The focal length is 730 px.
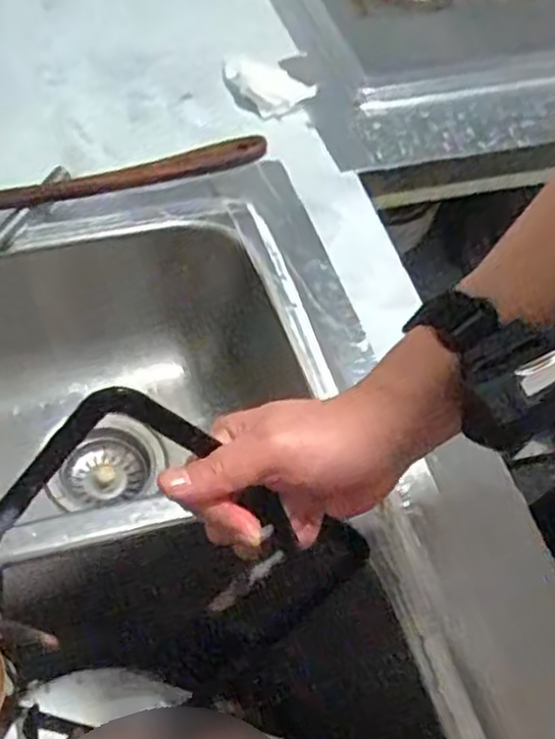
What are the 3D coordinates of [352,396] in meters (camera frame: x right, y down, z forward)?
(0.035, 0.017, 0.374)

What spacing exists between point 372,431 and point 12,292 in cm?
37.3

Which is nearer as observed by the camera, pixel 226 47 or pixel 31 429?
pixel 31 429

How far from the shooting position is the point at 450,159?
2.418 feet

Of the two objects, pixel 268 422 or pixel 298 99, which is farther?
pixel 298 99

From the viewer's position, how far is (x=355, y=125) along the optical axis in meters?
0.750

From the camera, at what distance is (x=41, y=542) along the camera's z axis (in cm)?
43.9

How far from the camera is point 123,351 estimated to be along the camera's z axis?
0.679 m

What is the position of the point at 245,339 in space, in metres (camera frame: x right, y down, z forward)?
(-0.034, -0.021, 0.710)

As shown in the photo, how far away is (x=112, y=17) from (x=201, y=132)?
0.601 ft

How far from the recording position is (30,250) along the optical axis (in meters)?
0.598

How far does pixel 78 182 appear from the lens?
607 millimetres

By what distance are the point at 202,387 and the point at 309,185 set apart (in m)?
0.199

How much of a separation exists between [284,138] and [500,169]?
0.205 m

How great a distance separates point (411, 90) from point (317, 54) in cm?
10.7

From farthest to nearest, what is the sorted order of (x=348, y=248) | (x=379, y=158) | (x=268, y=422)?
(x=379, y=158), (x=348, y=248), (x=268, y=422)

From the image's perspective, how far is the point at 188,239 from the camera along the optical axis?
0.643 metres

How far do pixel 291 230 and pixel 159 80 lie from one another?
0.228 meters

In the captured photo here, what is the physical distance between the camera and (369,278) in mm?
625

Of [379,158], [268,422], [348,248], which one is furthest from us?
[379,158]

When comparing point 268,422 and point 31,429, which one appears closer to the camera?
point 268,422

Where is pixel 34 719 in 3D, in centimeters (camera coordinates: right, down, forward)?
(-15.6, 22.2, 41.6)

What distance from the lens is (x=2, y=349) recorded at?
633mm
